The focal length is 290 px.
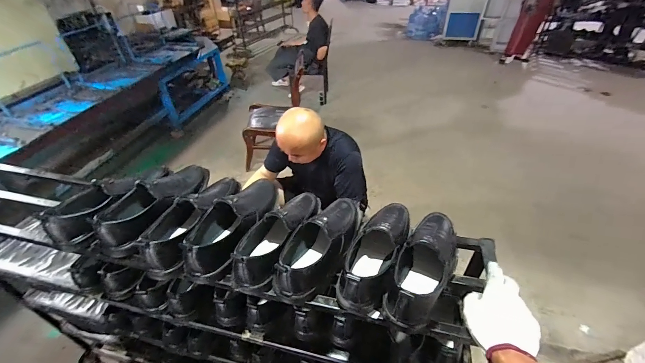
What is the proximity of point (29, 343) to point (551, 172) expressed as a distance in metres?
3.268

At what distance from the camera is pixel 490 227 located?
2389 mm

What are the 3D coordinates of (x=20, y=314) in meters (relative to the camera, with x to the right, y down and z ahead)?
(-1.513, 0.667, 1.444)

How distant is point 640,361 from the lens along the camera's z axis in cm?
109.6

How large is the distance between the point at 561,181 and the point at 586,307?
825 millimetres

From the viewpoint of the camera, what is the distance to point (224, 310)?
0.704 meters

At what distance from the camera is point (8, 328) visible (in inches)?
55.11

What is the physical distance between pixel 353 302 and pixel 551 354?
1590 millimetres

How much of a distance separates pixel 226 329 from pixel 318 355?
23.3 cm

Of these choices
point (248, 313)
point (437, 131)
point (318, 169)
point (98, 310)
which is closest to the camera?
point (248, 313)

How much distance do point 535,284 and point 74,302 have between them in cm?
267.1

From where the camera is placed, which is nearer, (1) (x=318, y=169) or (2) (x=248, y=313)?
(2) (x=248, y=313)

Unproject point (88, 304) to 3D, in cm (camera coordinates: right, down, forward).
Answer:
(-83.5, 43.9, 102.7)

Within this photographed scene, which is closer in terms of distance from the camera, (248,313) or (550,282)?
(248,313)

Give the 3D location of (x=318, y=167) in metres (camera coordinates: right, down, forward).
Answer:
(-0.017, -0.065, 1.352)

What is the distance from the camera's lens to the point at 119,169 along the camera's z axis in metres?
2.391

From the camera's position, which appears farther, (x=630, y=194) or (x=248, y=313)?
(x=630, y=194)

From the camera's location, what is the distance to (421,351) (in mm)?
612

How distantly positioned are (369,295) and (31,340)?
1.791 m

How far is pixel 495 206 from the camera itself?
2.366 m

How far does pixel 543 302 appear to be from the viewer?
1948 millimetres

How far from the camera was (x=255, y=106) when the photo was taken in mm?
2526

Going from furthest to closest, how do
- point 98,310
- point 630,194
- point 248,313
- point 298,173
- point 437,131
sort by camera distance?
1. point 437,131
2. point 630,194
3. point 298,173
4. point 98,310
5. point 248,313
